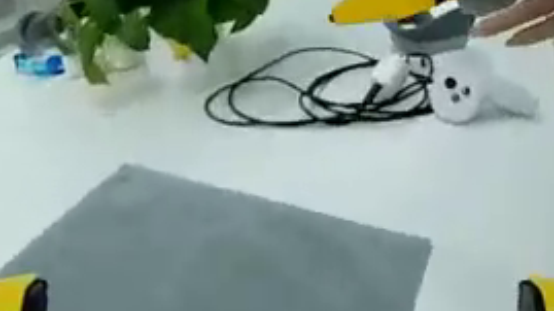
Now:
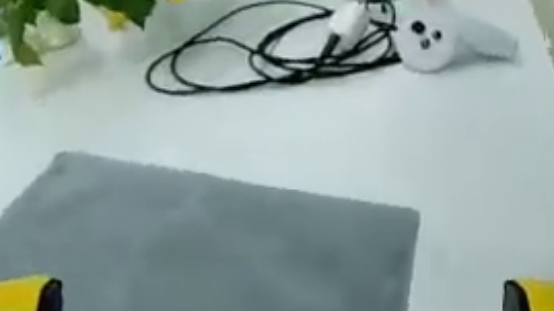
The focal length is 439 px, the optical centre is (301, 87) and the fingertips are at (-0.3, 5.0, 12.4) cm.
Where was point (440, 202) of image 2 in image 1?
[453, 236]
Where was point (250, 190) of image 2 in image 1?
[289, 212]
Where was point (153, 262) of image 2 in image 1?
[194, 267]
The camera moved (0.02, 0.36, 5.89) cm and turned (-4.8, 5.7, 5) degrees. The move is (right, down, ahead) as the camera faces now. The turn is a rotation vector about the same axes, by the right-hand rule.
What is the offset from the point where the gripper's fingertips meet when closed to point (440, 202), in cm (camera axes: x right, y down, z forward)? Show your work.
In image 1: (453, 236)
Lens distortion: too large to triangulate
Depth by eye: about 29.5 cm
Right of the camera: about 10.0 cm
Down from the camera: about 8.3 cm
From the fingertips = (right, down, depth) - fingertips = (10.0, 8.3, 29.5) - (-0.3, 5.0, 12.4) = (10.3, 3.3, 17.1) cm
Is that point where the fingertips would close? no
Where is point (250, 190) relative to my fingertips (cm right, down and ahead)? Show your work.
In image 1: (289, 212)
Lens distortion: too large to triangulate
Depth by eye: about 32.9 cm
Right of the camera: about -3.9 cm
Down from the camera: about 7.9 cm
From the fingertips = (right, down, depth) - fingertips = (-3.9, 7.9, 32.9) - (-0.3, 5.0, 12.4) = (-3.6, 2.9, 20.5) cm
Is that point where the fingertips would close? no
